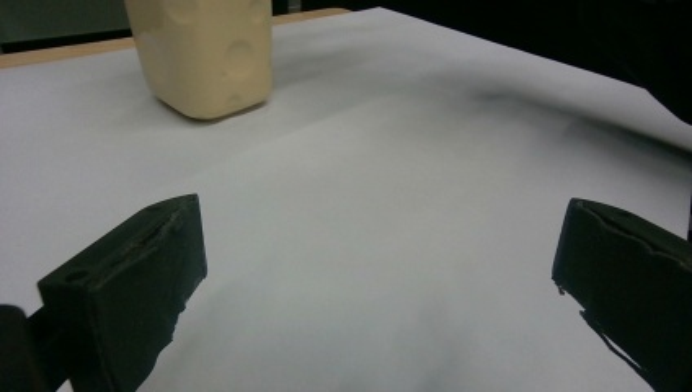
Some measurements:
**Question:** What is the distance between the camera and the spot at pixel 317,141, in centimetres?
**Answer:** It's about 27.8 centimetres away.

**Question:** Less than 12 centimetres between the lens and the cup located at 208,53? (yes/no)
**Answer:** no

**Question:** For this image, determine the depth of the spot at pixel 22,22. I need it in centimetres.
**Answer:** Its depth is about 128.0 centimetres.

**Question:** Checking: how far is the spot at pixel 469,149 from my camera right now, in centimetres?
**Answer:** Its depth is about 29.3 centimetres.

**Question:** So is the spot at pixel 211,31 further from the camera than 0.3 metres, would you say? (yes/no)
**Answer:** no

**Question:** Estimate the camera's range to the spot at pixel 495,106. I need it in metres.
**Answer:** Roughly 0.364 metres from the viewpoint.

